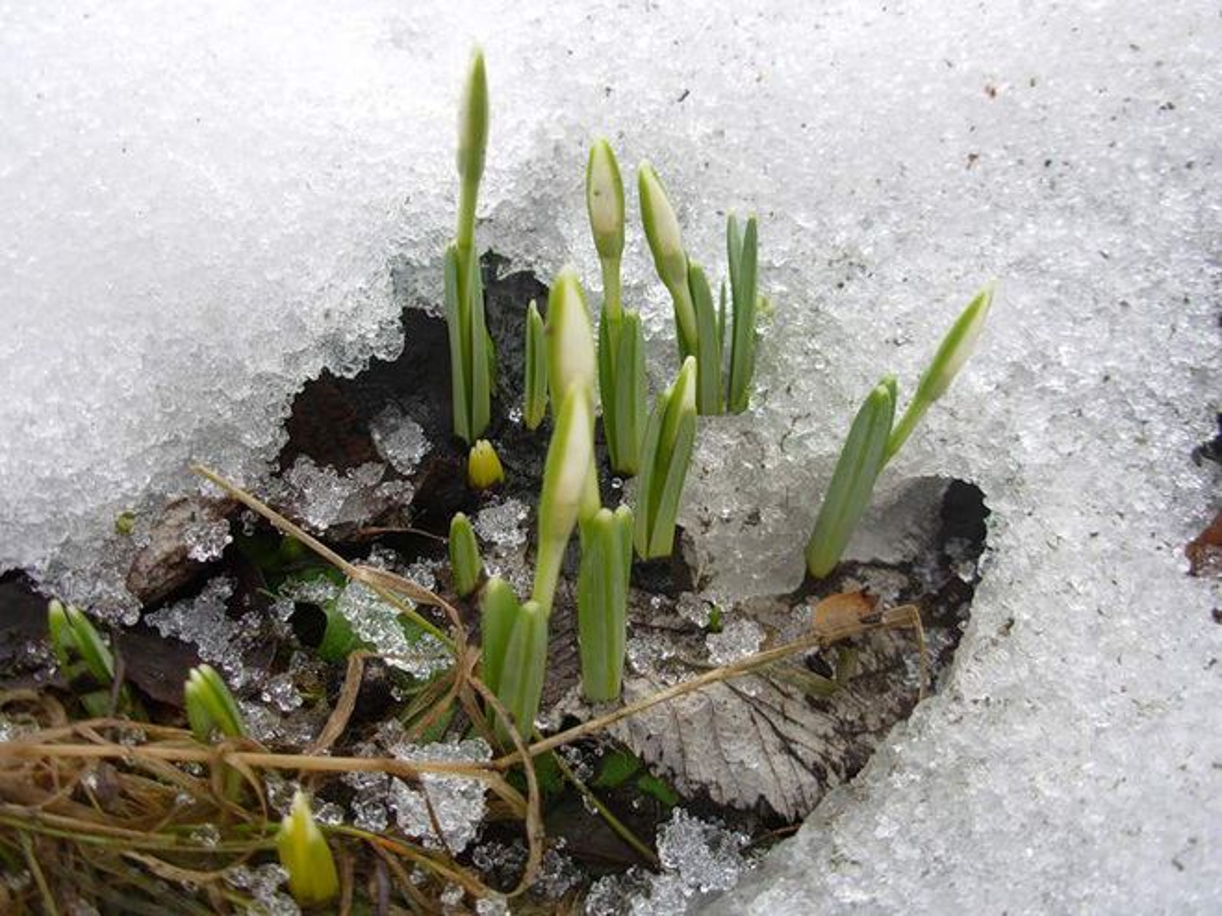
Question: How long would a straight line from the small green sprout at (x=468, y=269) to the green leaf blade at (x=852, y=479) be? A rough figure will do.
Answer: 8 cm.

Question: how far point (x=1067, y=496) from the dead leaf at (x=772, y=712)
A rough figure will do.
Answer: 7 cm.

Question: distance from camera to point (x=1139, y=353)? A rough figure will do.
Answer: 37 cm.

